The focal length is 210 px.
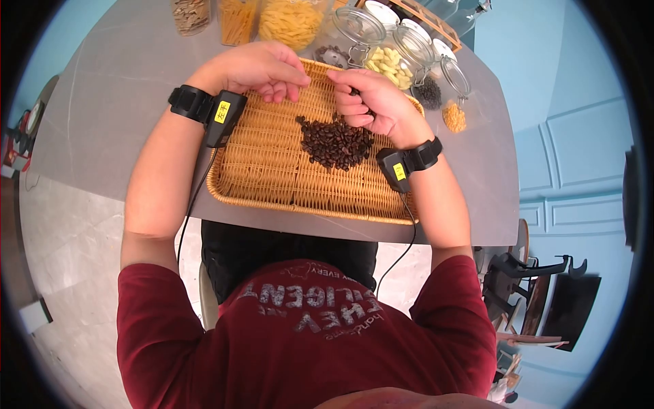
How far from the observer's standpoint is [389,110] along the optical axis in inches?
9.69

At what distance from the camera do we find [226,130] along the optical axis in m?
0.218

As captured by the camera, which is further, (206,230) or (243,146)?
(206,230)

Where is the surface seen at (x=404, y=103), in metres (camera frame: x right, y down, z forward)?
(0.110, -0.125, 0.237)

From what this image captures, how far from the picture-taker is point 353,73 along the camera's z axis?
0.237 meters

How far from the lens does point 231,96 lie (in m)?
0.196

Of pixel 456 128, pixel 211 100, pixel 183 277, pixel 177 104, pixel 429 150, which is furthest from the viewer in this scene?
pixel 183 277

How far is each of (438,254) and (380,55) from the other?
41.0 centimetres

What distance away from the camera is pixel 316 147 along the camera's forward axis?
32.2cm

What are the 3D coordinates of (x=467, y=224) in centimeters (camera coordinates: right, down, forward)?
(24.8, 4.3, 28.6)

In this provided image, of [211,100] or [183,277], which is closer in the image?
[211,100]

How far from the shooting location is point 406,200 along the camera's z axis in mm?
374

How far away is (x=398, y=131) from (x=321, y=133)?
0.122 meters

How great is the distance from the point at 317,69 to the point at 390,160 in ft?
0.660

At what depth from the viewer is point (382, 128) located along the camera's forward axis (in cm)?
27.3

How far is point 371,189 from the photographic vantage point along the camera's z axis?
35.9cm

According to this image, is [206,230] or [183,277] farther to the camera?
[183,277]

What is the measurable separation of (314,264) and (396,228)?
0.577 ft

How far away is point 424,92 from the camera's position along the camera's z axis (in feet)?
1.282

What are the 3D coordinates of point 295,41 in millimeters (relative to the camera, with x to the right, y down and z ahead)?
(-41, -268, 282)

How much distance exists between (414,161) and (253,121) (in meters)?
0.250

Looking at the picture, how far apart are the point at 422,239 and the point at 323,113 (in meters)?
0.314

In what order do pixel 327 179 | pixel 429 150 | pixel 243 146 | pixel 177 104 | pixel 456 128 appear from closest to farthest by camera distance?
pixel 177 104 → pixel 429 150 → pixel 243 146 → pixel 327 179 → pixel 456 128
